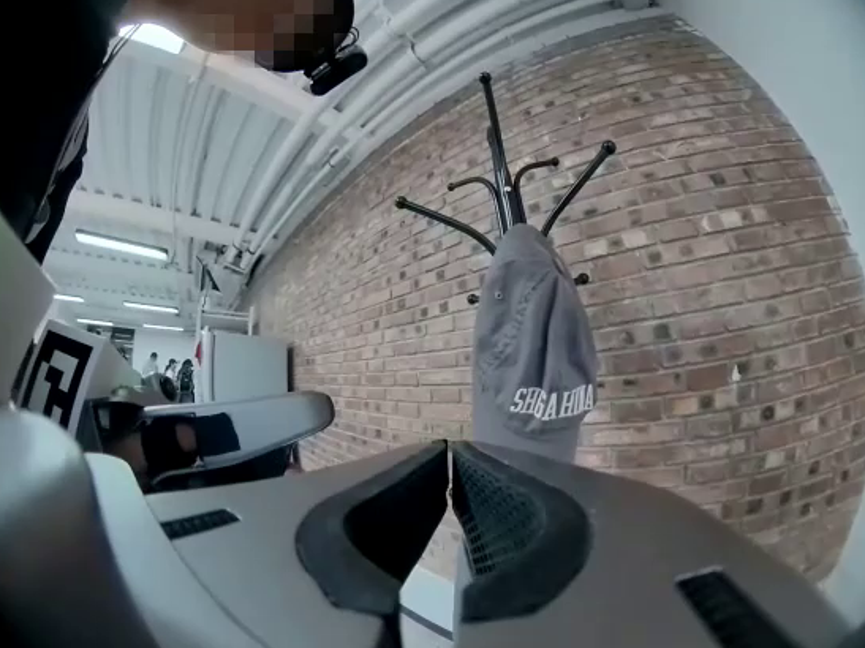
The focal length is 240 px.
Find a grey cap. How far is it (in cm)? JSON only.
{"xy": [533, 348], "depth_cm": 18.8}
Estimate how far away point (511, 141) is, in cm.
72.4
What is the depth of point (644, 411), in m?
0.439
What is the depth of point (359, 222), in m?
1.199
